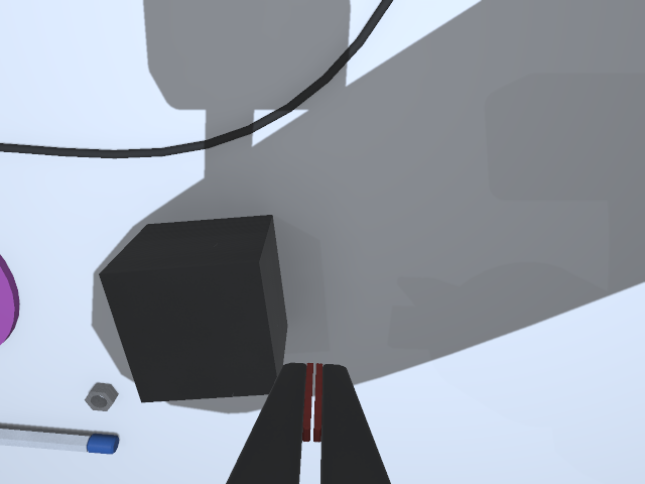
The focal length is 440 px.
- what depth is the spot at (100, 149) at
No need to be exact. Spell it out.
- One hundred seventy-seven millimetres
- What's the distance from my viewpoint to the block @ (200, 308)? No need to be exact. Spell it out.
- One hundred fifty-six millimetres
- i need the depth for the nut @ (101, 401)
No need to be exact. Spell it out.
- Two hundred thirty-one millimetres
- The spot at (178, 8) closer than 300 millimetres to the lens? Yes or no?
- Yes
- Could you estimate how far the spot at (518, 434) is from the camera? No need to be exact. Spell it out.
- Two hundred forty-five millimetres
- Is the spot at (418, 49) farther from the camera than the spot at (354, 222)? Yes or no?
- No
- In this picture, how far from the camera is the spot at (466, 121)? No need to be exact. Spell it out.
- One hundred seventy-four millimetres
